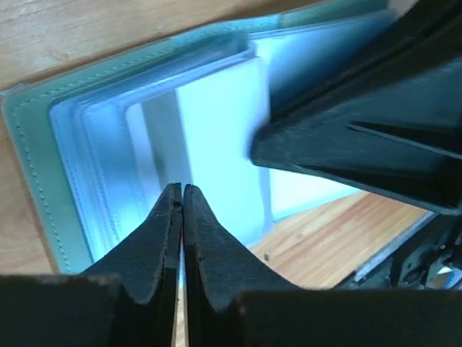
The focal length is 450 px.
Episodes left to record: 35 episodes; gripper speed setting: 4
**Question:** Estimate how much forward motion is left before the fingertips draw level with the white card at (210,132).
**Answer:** Roughly 2.2 centimeters.

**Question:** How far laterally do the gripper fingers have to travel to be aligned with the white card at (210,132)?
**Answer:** It comes to 1.0 centimeters to the right.

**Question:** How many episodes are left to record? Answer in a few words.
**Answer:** 35 episodes

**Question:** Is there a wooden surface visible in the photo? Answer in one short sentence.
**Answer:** Yes, a wooden surface is visible.

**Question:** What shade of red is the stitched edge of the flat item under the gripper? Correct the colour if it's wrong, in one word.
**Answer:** Teal

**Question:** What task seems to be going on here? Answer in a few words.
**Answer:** Handling cards in a wallet

